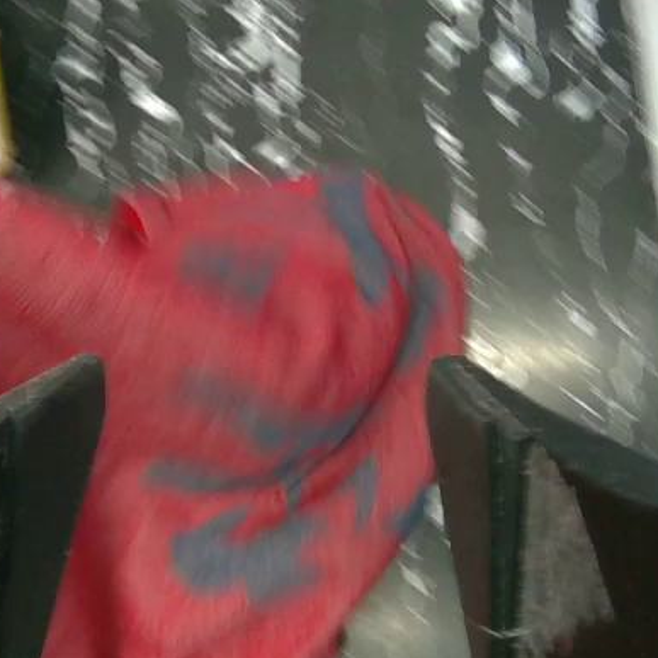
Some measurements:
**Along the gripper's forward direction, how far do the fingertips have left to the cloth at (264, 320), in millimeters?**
123 mm

